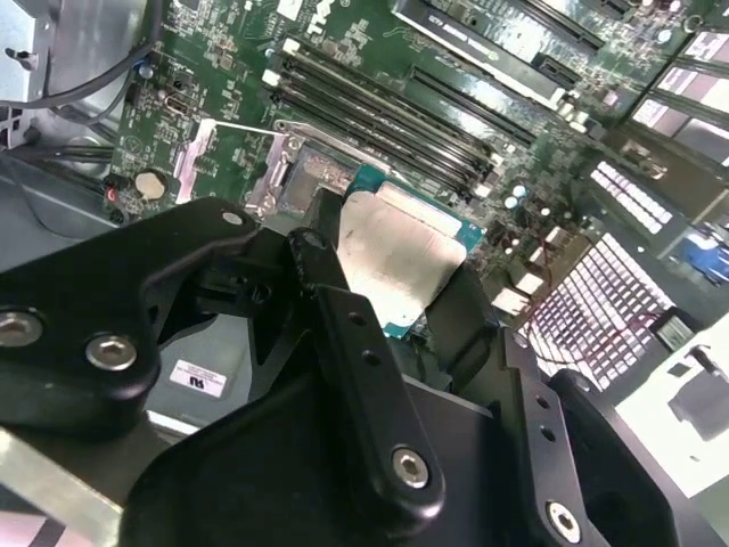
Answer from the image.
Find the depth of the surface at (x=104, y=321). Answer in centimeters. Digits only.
6.6
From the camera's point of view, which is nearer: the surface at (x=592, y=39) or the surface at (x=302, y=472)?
surface at (x=302, y=472)
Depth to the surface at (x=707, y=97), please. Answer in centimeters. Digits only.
27.8
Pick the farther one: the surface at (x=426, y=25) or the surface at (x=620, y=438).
surface at (x=426, y=25)
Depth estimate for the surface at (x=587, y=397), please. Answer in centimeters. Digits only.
10.9
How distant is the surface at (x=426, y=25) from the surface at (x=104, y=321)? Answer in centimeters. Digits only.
18.8
